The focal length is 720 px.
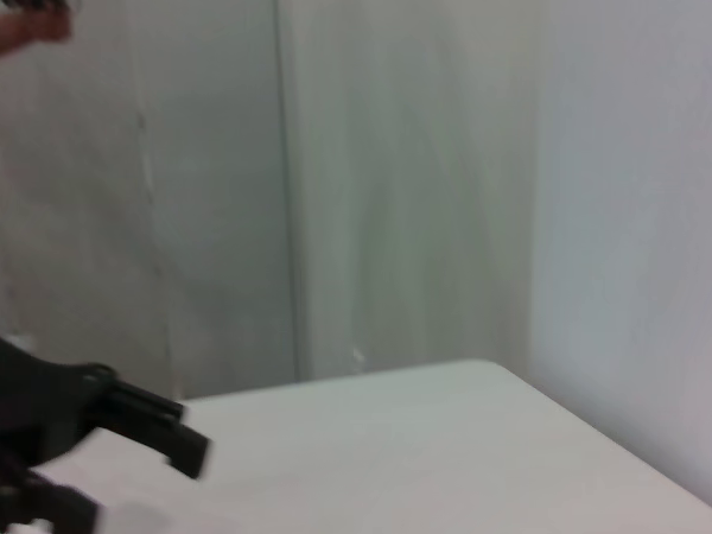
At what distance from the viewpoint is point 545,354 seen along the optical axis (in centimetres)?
81.3

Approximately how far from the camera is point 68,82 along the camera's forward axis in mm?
1578

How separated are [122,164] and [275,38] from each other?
44.9cm

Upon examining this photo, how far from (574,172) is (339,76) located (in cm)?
66.7

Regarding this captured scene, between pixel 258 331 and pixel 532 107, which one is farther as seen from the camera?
pixel 258 331

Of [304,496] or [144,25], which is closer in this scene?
[304,496]

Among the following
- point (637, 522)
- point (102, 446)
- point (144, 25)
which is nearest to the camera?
point (637, 522)

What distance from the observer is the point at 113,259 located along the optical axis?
5.525 ft

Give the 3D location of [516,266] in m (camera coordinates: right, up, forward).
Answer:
(0.189, 0.001, 0.845)

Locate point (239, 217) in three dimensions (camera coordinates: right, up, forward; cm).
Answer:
(-28.0, 11.8, 172.1)

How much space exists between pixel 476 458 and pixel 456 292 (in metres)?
0.368

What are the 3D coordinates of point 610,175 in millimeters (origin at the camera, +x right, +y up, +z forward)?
(241, 87, 683)

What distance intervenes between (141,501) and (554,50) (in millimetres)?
582

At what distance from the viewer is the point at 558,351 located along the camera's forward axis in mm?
789

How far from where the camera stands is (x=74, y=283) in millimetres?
1679

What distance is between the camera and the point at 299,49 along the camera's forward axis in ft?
4.910

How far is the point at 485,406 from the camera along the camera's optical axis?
2.454 feet

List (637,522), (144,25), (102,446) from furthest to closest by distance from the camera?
(144,25) → (102,446) → (637,522)

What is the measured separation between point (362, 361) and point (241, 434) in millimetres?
659

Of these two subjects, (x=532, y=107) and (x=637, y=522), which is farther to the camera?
(x=532, y=107)

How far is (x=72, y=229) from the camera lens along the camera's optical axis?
1651mm

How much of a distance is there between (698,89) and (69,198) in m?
1.400

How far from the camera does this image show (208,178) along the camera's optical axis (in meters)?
1.686
